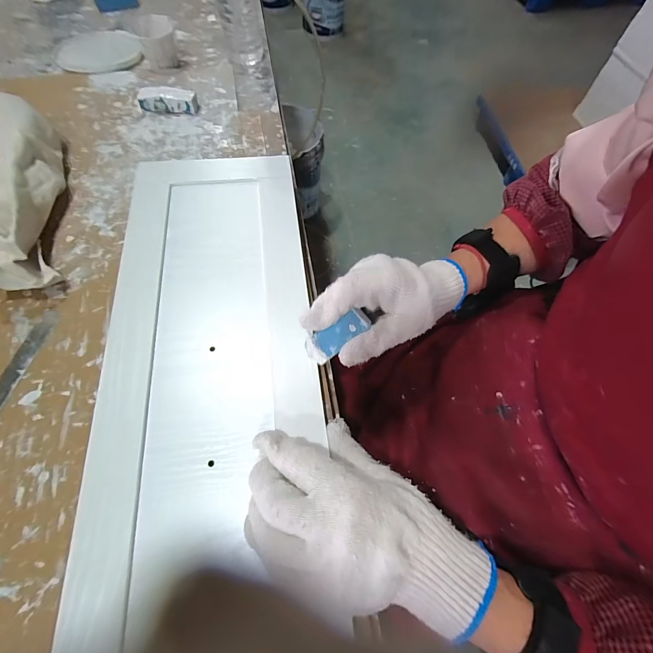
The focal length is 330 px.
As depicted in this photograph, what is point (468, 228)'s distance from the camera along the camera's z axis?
144.0 cm

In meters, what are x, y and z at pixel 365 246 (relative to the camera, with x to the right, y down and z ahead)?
(0.163, -0.333, 1.381)

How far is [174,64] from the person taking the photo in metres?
0.503

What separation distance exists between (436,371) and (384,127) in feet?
5.996

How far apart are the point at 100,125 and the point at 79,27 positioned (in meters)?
0.284

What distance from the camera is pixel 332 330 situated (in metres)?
0.267

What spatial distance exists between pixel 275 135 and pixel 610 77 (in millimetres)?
1822

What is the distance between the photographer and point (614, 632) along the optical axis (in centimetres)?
18.4

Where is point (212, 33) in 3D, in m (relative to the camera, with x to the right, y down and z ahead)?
(-0.193, -0.498, 0.563)

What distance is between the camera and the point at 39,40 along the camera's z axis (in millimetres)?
530

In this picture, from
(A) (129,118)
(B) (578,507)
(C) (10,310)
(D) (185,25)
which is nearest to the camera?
(B) (578,507)

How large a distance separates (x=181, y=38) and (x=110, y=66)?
0.140 meters

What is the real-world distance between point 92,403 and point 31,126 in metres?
0.330

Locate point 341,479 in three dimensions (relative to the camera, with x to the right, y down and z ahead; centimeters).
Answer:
(0.9, 9.4, 20.5)

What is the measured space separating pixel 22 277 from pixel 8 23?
0.578m

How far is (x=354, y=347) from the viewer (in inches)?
9.93

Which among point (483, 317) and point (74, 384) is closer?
point (74, 384)

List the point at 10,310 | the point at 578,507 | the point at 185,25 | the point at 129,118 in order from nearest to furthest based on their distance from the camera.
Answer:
1. the point at 578,507
2. the point at 10,310
3. the point at 129,118
4. the point at 185,25

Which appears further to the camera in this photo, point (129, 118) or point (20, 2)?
point (20, 2)

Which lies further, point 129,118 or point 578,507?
point 129,118

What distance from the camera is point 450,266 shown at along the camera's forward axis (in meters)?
0.299

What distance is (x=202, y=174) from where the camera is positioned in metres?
0.383

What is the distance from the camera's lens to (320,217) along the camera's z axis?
141.5 cm
